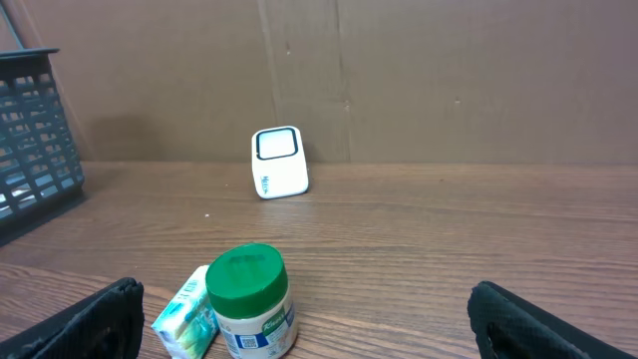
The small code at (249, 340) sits 0.195 meters from the gripper's fingertips.
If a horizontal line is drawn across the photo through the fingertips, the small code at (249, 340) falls below it.
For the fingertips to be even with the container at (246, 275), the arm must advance 0.132 meters.
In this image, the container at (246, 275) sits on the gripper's left.
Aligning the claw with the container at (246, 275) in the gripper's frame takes 0.057 meters left and 0.108 meters down.
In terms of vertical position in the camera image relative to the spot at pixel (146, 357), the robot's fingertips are further up.
